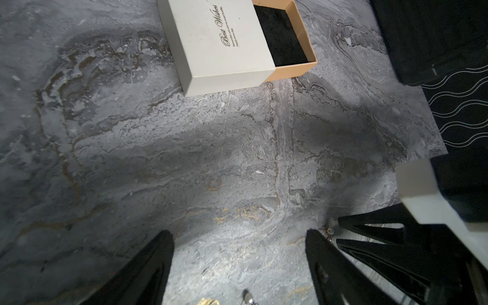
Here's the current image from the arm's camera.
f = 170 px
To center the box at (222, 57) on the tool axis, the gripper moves 16 millimeters left and 84 millimeters up.
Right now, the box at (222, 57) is 136 millimeters from the gripper tips.
